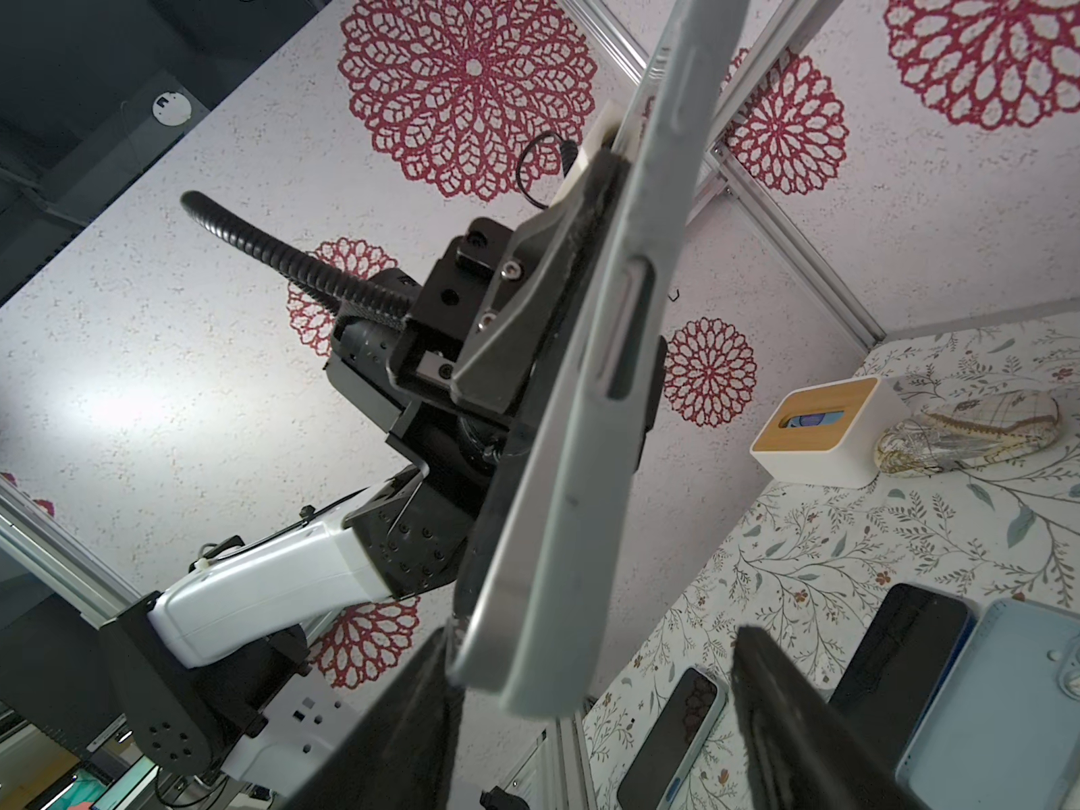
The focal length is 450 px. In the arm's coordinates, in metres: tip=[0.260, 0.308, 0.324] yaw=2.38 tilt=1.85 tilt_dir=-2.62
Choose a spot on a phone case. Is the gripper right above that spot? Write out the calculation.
Phone case: pixel (1008, 727)
Where the gripper would land: below the image
Offset right in the image ≈ 0.068 m
Offset up in the image ≈ 0.175 m
Image right, in the arm's axes = (cos(yaw), sin(yaw)) = (cos(2.38), sin(2.38)) = (-0.724, 0.690)
Image up, in the arm's axes = (-sin(yaw), cos(yaw)) = (-0.690, -0.724)
Move = offset right × image right + offset up × image up = 0.068 × (-0.724, 0.690) + 0.175 × (-0.690, -0.724) = (-0.170, -0.080) m
Goal = tip + move = (0.260, 0.308) + (-0.170, -0.080) = (0.090, 0.228) m
Length of the move = √((-0.170)² + (-0.080)²) = 0.188 m
Lined up (within 0.02 m)? 0.188 ≥ 0.02, so no
